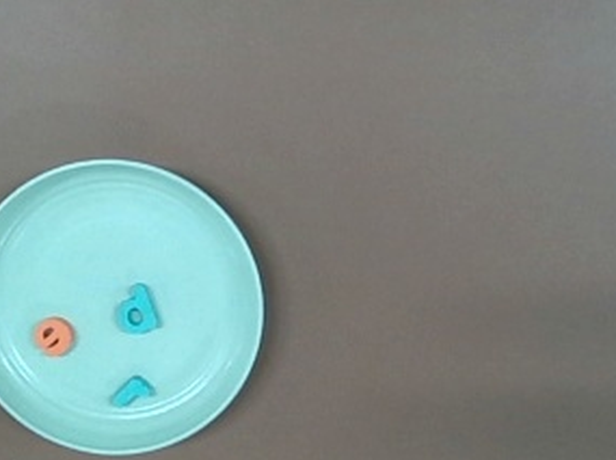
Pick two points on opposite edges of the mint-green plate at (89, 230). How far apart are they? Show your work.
Real span ≈ 19.8 cm
Opposite edges: (112, 160), (112, 454)
Span in pixels = 454 - 160 = 294 px
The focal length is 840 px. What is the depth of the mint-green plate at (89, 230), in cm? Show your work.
Depth = focal length · real span / span in pixels = 840 · 19.8 / 294 = 56.6 cm
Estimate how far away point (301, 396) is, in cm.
57.9
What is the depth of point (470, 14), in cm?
53.5
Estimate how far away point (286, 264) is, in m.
0.565
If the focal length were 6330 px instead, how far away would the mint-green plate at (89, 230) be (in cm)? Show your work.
Depth = focal length · real span / span in pixels = 6330 · 19.8 / 294 = 426.3 cm
